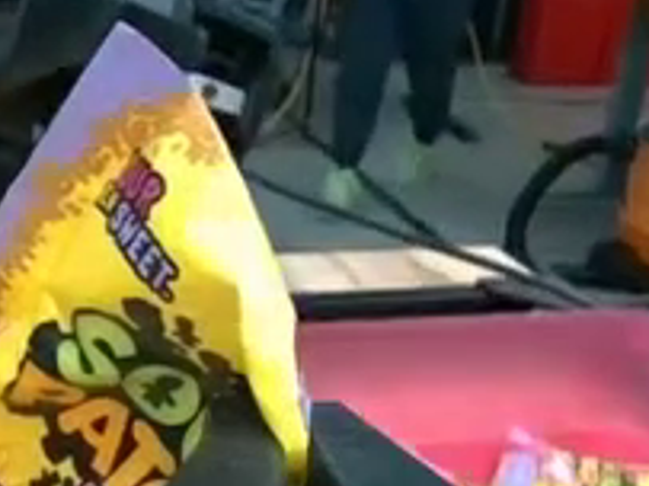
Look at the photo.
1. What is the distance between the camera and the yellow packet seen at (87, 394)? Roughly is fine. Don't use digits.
Eleven centimetres.
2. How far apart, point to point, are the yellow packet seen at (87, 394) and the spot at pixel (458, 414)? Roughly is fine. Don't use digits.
Forty-five centimetres.
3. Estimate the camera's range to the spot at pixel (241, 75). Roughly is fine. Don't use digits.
Thirty-eight centimetres.
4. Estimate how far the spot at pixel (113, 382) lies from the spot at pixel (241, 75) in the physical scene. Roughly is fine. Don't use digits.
Twenty-seven centimetres.
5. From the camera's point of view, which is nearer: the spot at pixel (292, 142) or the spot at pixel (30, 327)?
The spot at pixel (30, 327).
